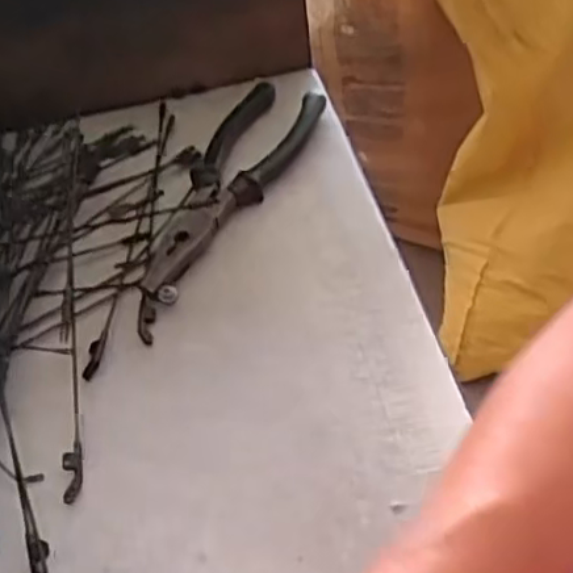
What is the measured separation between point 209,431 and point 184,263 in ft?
0.330

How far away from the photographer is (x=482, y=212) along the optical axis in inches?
48.49

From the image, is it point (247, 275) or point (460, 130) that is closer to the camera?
point (247, 275)

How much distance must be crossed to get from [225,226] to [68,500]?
17.3cm

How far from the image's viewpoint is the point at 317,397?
0.381m

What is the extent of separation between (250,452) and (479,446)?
0.125m

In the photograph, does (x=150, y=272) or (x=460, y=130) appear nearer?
(x=150, y=272)

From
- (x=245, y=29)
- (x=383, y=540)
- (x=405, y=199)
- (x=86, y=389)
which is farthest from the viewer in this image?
(x=405, y=199)

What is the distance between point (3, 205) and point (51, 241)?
0.040m

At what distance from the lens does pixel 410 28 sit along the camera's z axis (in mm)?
1017

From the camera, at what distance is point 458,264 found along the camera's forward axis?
4.051 ft

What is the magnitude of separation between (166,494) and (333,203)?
195 millimetres

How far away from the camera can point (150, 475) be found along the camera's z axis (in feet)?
1.174

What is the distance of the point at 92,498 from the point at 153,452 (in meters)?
0.033

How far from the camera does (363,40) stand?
42.09 inches

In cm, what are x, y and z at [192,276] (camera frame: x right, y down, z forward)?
(-5.0, -0.5, 43.1)

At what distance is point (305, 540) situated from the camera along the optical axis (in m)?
0.331

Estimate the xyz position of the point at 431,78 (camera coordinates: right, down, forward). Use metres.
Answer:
(0.194, -0.279, 1.099)

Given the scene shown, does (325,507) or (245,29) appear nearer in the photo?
(325,507)

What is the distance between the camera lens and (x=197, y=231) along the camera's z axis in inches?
17.31

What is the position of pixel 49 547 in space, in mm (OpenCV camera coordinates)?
(-97, 107, 331)

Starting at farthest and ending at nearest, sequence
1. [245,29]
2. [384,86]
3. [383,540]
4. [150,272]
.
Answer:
[384,86] → [245,29] → [150,272] → [383,540]

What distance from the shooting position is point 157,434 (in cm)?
37.3
